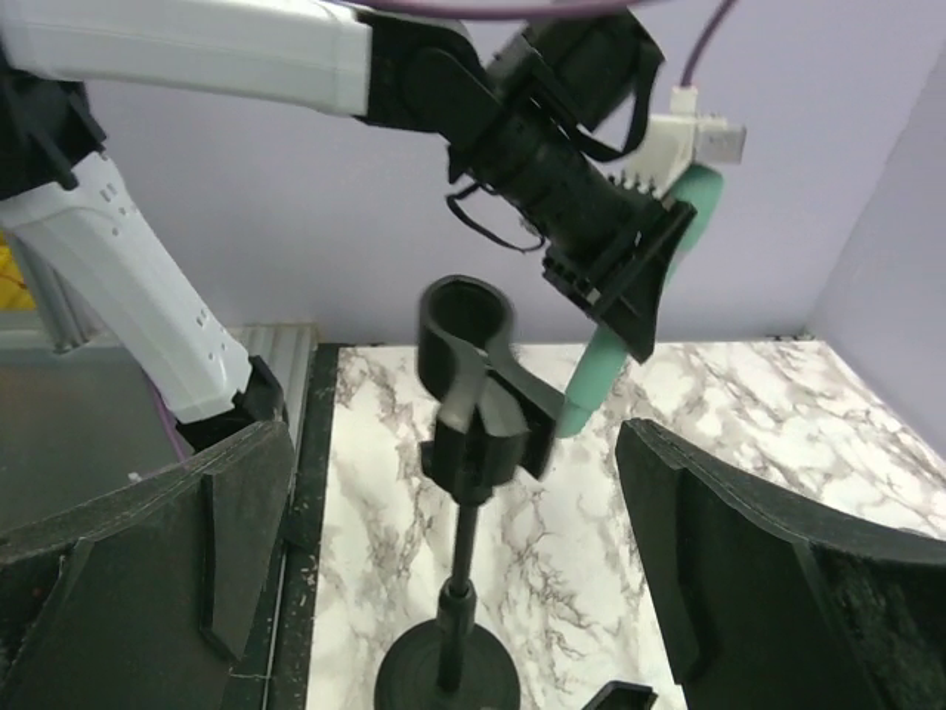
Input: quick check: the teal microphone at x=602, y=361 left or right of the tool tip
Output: Right.
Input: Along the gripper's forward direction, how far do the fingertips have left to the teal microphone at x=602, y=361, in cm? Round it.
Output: 21cm.
